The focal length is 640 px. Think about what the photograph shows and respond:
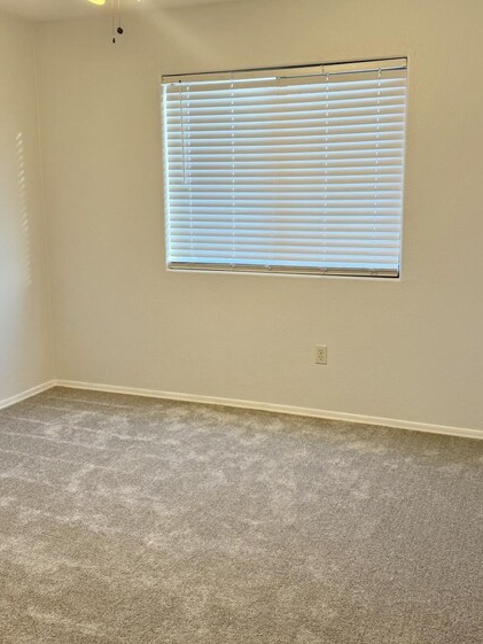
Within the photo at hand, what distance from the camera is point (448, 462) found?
3435 millimetres

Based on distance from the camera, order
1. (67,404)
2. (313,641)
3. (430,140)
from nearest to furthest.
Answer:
(313,641) < (430,140) < (67,404)

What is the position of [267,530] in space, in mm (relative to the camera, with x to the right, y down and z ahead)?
(115, 902, 2778)

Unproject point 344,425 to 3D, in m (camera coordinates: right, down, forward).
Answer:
(0.65, 0.65, 4.01)

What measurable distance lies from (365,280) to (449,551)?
1.76 meters

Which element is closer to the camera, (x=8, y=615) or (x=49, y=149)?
(x=8, y=615)

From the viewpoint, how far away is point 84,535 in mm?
2752

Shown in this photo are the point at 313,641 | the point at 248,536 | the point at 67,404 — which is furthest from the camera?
the point at 67,404

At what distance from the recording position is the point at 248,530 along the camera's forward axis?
278 cm

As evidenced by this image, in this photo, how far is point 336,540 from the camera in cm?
270

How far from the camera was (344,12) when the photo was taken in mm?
3657

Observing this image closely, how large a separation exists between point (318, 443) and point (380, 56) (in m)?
2.27

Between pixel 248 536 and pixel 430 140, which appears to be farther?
pixel 430 140

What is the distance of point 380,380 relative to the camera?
3.96 meters

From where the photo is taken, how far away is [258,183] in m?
4.09

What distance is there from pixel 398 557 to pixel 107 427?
207cm

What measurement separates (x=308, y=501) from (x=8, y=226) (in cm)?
278

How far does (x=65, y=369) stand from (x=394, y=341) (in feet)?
8.22

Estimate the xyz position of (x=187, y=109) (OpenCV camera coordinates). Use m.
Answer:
(-0.36, -1.41, 4.20)

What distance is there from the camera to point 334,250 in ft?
13.1

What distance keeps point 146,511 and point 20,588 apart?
69 cm

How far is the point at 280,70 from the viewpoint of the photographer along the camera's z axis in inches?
153
